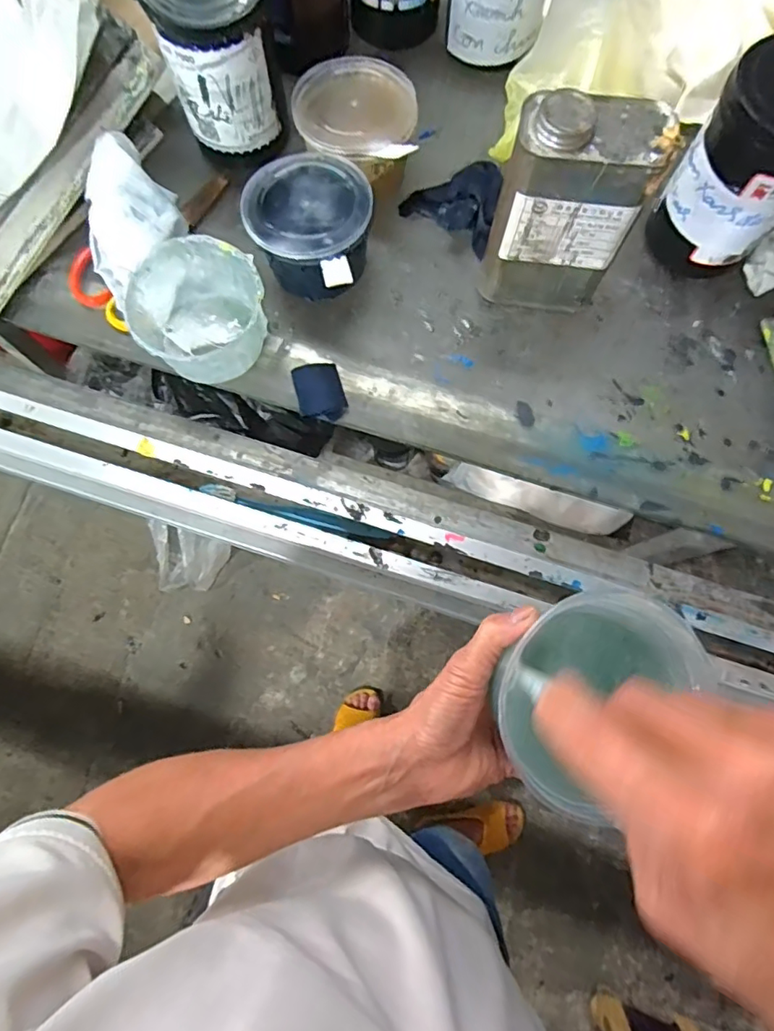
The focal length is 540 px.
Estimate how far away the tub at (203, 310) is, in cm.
49.6
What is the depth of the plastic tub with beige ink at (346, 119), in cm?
53.7
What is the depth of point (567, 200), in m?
0.424
